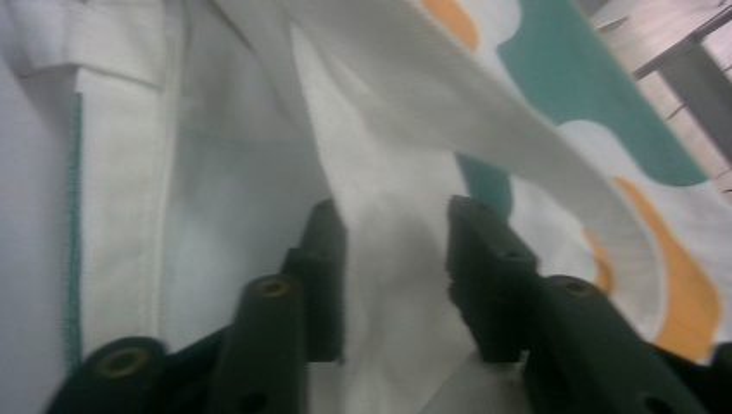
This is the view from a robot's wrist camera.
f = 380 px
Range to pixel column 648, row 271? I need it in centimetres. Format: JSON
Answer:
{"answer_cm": 19.3}
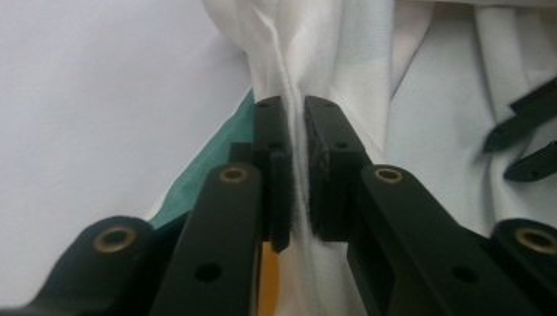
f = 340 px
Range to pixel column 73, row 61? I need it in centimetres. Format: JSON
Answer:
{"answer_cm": 17.5}
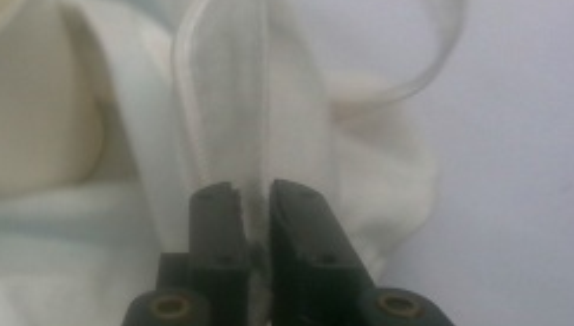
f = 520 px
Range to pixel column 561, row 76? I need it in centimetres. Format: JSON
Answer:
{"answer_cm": 33.1}
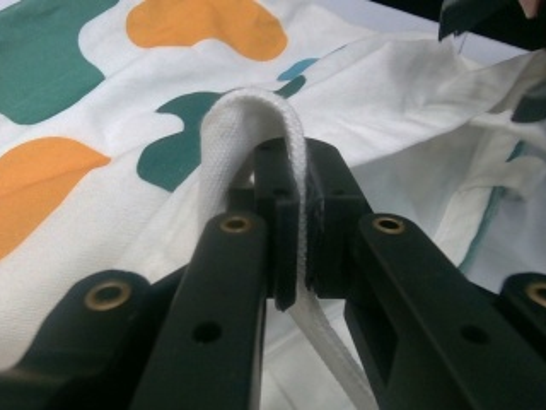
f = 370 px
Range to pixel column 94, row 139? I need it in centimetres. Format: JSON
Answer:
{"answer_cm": 19.0}
